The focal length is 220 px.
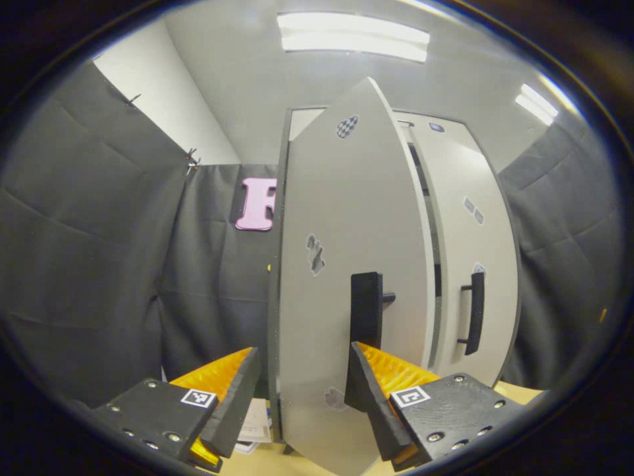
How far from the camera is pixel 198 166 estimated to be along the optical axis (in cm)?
111.6

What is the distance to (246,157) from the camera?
2899 mm

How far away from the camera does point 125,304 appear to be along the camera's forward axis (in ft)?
1.765

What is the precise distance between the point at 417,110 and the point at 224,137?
257.4cm

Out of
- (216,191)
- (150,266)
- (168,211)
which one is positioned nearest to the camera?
(150,266)

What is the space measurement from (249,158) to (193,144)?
1382 mm

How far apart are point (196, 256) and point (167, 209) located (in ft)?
1.120

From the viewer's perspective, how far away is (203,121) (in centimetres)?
174.4

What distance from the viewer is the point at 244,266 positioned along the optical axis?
0.902 m

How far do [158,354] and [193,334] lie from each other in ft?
0.767

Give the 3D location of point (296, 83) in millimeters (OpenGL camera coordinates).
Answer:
(-158, 1805, -1615)

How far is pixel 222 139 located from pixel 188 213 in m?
1.884

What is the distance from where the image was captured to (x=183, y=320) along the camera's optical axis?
0.741m

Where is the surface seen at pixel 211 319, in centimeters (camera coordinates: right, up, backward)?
(-45.3, -40.6, -77.5)

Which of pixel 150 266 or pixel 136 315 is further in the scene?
pixel 150 266

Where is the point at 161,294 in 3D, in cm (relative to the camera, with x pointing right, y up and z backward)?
(-72.2, -30.1, -75.9)

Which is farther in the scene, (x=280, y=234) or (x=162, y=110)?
(x=162, y=110)

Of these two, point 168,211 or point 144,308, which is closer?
point 144,308

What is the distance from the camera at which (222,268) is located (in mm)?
882

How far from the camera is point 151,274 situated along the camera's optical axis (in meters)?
0.729

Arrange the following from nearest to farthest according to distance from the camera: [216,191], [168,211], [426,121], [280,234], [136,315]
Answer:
[280,234], [426,121], [136,315], [168,211], [216,191]

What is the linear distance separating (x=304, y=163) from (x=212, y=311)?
0.788 metres

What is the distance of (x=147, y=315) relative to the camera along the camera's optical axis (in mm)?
640
